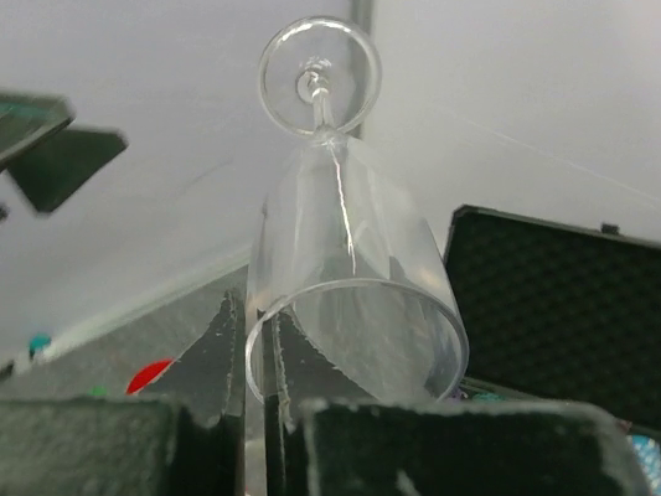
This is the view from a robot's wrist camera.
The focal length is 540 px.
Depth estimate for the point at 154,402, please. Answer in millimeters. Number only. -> 34
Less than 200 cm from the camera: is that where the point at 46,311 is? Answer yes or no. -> Yes.
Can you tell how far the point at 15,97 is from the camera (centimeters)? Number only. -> 23.9
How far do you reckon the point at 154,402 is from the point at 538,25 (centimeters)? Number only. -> 77.5
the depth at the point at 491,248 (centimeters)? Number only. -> 67.4
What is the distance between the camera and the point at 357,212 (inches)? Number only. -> 5.9
